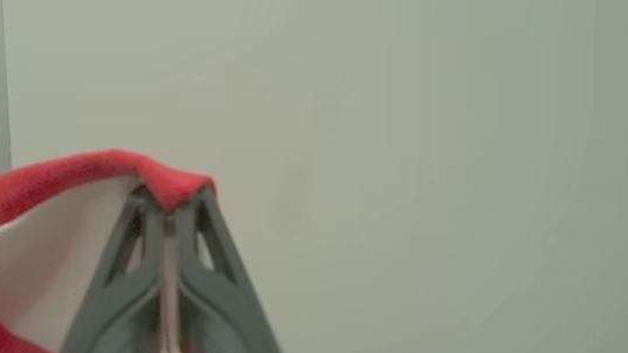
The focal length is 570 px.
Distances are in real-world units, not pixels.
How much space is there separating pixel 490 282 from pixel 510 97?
0.145m

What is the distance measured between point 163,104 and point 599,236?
35.1 cm

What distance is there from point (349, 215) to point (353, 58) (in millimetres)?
128

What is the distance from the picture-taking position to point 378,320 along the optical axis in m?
0.507

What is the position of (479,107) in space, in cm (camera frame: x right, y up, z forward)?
(12.2, 5.4, 49.1)

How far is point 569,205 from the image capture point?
0.500 meters

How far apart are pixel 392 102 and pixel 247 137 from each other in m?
0.118

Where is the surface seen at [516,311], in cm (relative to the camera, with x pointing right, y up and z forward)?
(15.1, -10.5, 50.8)

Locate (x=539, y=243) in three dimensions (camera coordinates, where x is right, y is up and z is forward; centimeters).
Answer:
(16.6, -5.1, 50.3)

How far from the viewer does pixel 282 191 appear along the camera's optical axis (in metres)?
0.494

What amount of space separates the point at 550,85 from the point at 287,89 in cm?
19.4

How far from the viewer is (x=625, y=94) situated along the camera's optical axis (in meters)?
0.494

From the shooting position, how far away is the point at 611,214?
0.501 m

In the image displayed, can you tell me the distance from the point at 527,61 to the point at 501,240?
138 mm

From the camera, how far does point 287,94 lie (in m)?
0.487

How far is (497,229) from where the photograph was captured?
50.0 cm

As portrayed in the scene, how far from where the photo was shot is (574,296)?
508 mm

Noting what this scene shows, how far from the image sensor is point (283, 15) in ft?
1.577
